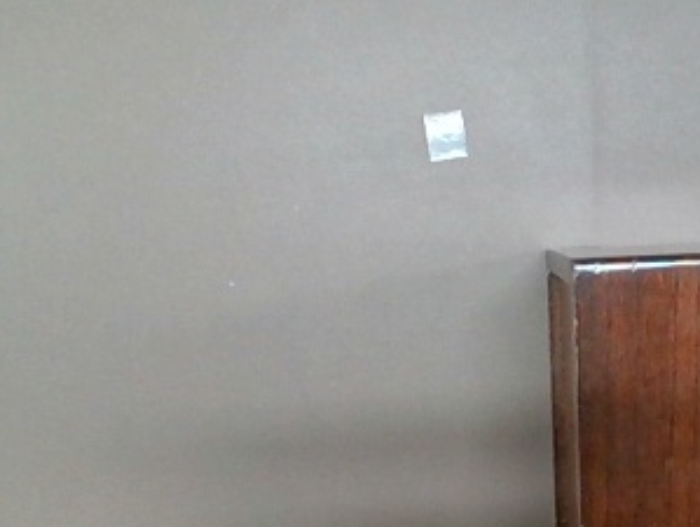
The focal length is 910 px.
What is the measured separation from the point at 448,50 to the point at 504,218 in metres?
0.11

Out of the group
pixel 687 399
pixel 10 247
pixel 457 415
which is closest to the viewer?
pixel 687 399

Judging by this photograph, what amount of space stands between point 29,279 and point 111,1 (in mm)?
185

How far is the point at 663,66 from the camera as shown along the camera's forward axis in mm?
554

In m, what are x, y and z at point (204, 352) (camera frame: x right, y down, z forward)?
(-0.092, 0.059, 0.603)

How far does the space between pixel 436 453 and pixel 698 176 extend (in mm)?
243

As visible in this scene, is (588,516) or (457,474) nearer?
(588,516)

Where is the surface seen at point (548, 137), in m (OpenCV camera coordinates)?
(0.126, -0.079, 0.566)

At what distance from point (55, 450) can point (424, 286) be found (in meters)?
0.27

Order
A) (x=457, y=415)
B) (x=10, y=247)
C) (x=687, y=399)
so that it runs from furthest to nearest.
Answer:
(x=10, y=247)
(x=457, y=415)
(x=687, y=399)

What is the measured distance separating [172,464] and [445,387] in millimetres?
188

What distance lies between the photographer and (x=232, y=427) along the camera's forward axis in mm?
602

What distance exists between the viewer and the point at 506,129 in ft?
1.87

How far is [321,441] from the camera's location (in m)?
0.59

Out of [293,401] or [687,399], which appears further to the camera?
[293,401]

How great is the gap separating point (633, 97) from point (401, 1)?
0.513ft

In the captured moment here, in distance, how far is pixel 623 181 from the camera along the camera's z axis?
56.0cm

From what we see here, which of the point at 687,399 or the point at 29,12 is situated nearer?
the point at 687,399

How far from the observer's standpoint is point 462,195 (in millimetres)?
575

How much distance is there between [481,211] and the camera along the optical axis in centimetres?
57.4

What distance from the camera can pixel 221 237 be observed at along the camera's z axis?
0.60 m

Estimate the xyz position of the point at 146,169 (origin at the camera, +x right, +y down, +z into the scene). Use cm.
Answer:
(-12.7, -5.9, 60.5)

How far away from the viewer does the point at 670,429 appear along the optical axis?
35.7 centimetres
